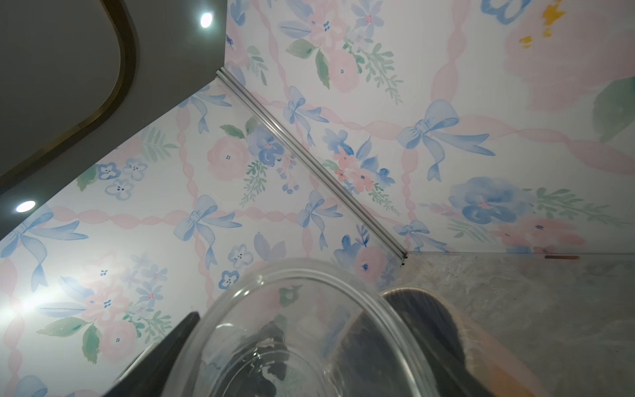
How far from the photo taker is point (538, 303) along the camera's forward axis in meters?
0.43

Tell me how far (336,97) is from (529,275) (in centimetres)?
58.1

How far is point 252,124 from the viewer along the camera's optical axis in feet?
2.65

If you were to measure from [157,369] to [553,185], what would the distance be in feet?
2.00

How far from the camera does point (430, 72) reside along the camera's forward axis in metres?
0.41

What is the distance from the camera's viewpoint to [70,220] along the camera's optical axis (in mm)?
563

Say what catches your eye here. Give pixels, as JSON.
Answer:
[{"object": "clear jar", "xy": [302, 330]}]

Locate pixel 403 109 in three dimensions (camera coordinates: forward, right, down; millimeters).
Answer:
(493, 221, -186)

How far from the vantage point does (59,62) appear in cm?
138.9

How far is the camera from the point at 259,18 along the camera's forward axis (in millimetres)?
568

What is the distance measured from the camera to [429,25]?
1.209 ft

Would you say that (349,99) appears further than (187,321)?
Yes

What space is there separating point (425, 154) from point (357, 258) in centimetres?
45.1

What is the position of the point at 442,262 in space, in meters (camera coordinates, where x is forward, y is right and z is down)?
(0.691, 0.432, 0.186)

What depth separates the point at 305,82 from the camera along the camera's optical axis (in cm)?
61.4

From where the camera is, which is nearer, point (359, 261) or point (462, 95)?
point (462, 95)

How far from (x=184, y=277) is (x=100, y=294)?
191 mm

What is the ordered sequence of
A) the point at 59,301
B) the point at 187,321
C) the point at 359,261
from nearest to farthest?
the point at 187,321
the point at 59,301
the point at 359,261
